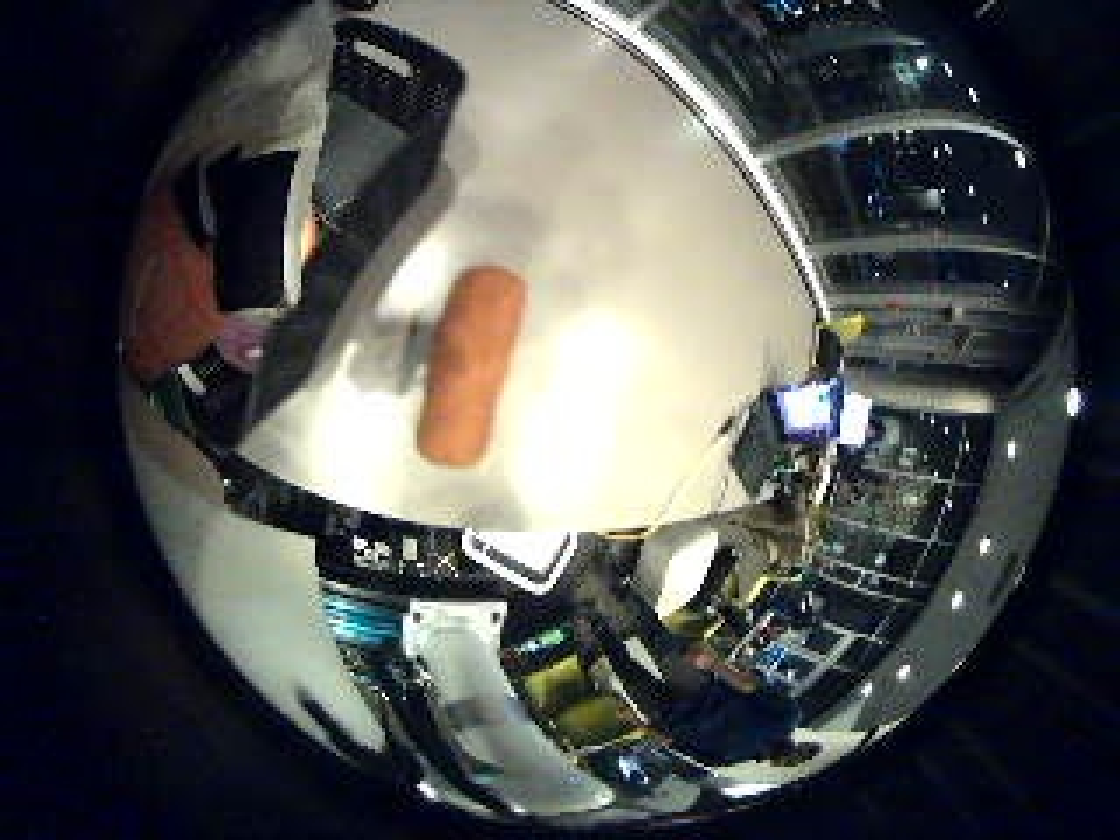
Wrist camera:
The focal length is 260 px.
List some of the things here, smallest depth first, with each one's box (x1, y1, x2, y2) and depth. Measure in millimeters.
- orange cylinder: [416, 266, 528, 466]; 225 mm
- computer monitor: [770, 378, 844, 444]; 689 mm

